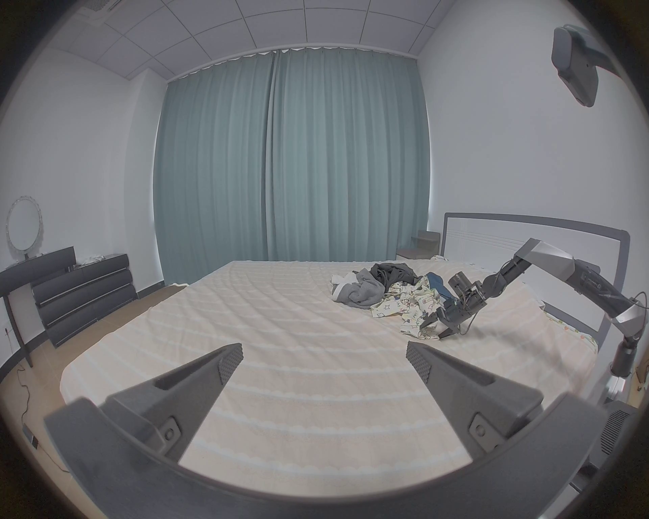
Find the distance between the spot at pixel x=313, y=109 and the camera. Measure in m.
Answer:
1.438
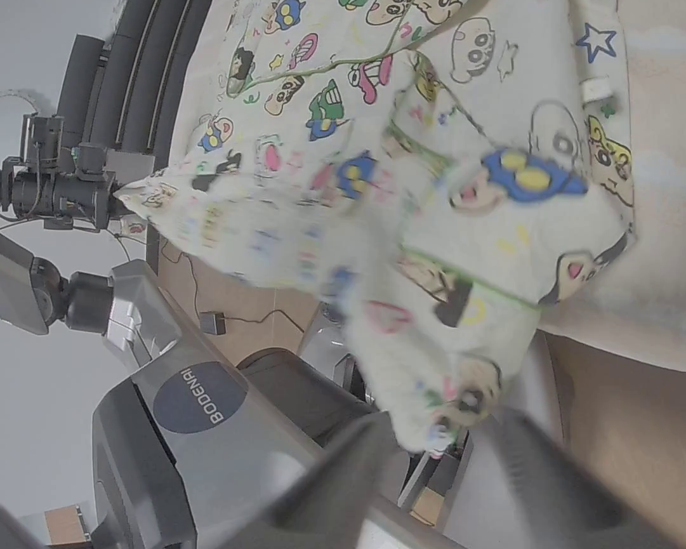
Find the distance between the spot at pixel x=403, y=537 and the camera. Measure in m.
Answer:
0.146
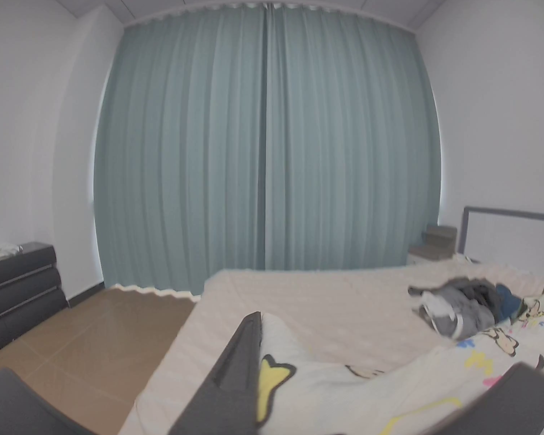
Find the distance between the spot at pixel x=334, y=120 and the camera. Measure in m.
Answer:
1.330
